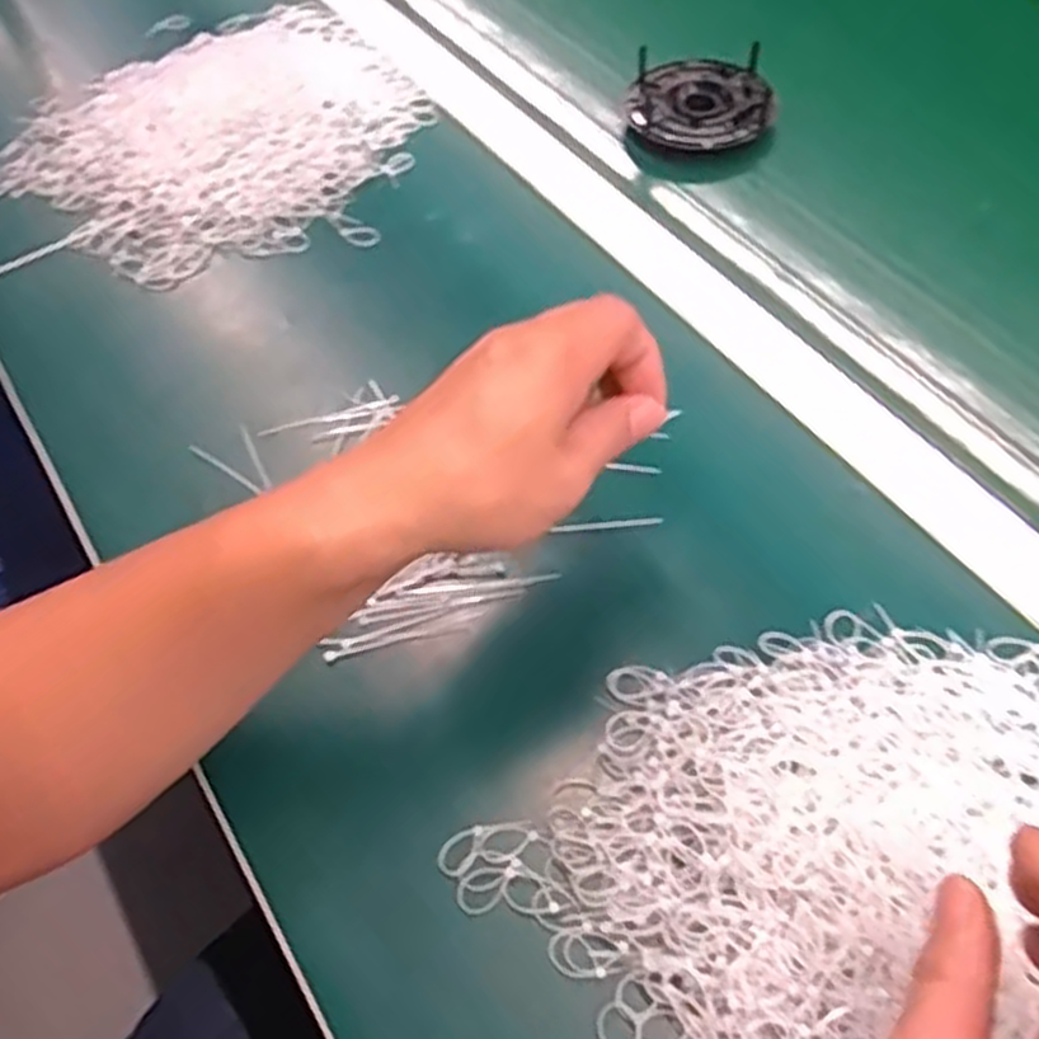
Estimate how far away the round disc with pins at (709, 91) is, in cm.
67.4
